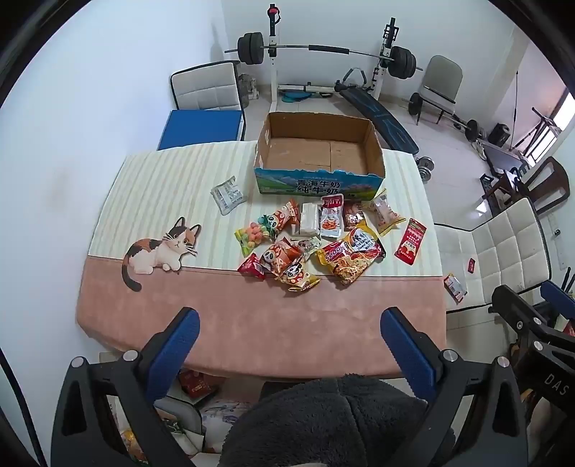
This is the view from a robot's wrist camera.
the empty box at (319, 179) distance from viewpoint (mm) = 534
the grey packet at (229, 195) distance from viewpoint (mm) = 594
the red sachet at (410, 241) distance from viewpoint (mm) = 548
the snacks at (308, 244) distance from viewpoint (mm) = 521
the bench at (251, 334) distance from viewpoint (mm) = 470
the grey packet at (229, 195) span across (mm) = 76
